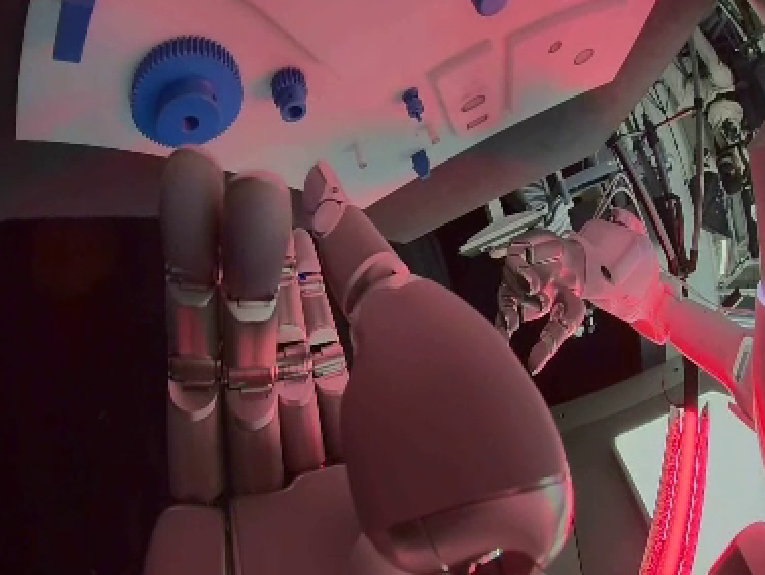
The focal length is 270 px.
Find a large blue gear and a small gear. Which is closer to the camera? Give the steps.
Large blue gear: pixel (187, 90), depth ≈ 9.6 cm
Small gear: pixel (291, 90), depth ≈ 13.4 cm
Compare the depths: 9.6 < 13.4
Closer to the camera: large blue gear
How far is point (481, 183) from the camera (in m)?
0.50
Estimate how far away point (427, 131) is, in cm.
25.3
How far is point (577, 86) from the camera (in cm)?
22.1
